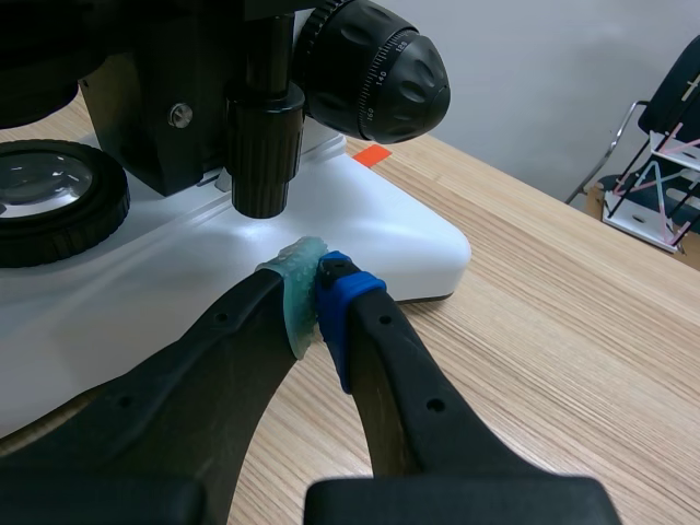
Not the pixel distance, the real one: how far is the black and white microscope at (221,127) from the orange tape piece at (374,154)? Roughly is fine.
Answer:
roughly 9 inches
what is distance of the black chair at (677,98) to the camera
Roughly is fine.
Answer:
roughly 32 inches
